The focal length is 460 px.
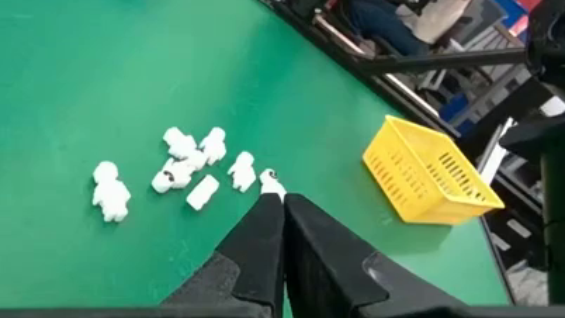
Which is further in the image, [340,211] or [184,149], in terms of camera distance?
[340,211]

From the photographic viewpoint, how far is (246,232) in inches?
3.28

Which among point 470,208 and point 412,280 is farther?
point 470,208

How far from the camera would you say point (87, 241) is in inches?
8.88

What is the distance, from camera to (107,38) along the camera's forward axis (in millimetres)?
364

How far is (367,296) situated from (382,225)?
406mm

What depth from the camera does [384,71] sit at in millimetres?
776

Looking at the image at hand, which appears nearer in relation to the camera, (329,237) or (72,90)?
(329,237)

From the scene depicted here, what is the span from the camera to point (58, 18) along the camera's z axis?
337mm

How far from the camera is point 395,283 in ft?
0.218

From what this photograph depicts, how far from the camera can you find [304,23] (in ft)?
2.422

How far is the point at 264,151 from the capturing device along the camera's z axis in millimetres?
405

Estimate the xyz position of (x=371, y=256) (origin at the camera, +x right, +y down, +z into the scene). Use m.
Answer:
(0.014, 0.015, 0.075)

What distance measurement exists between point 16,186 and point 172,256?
90 mm

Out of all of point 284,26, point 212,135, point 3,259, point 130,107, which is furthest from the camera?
point 284,26

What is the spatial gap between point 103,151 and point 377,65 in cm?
58.4

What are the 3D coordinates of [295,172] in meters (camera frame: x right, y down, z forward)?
(0.011, 0.012, 0.415)

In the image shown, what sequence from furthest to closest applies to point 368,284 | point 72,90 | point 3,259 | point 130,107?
point 130,107 > point 72,90 > point 3,259 > point 368,284

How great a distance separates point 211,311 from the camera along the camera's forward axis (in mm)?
36

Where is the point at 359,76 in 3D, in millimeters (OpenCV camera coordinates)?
(126, -138, 771)

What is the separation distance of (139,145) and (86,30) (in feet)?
0.410

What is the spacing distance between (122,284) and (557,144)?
0.733 feet

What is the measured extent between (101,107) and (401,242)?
1.010ft
